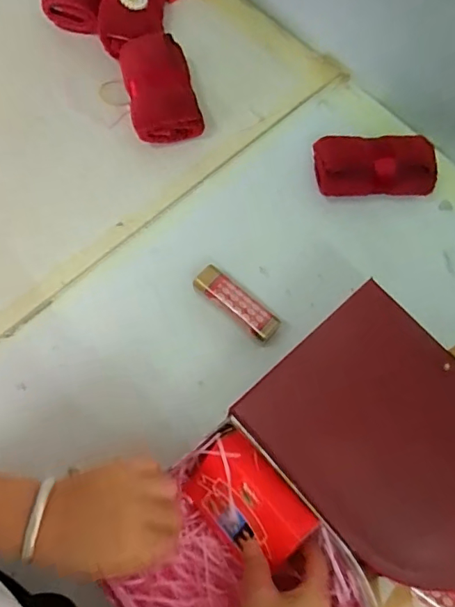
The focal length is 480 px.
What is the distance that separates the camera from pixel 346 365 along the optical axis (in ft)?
1.364

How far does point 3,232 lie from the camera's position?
57.3 cm

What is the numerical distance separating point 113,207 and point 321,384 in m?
0.339

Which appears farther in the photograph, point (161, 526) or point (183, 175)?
point (183, 175)

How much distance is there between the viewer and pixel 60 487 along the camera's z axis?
0.337 metres

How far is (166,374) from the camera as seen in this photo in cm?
51.8

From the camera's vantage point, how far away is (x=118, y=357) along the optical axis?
1.714ft

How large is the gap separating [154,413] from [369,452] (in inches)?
8.75

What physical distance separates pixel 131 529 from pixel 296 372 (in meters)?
0.182

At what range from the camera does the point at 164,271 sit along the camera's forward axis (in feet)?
1.829

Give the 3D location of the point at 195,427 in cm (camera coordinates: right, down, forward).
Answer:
(-3.3, 13.0, 50.3)

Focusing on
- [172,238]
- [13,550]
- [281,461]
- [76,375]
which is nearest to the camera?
[13,550]

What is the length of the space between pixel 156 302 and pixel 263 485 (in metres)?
0.239

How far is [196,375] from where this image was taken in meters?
0.518

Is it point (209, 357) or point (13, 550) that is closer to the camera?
point (13, 550)

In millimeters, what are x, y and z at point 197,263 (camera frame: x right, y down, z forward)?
(-36, -47, 562)

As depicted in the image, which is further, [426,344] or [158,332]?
[158,332]

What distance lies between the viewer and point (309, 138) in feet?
2.011

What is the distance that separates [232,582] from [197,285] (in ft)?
0.929

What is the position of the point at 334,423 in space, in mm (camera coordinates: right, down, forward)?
(91, 103, 409)

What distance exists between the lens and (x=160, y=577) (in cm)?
41.0

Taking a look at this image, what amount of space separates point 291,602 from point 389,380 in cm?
18.7

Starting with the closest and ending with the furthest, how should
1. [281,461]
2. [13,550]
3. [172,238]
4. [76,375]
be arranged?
1. [13,550]
2. [281,461]
3. [76,375]
4. [172,238]
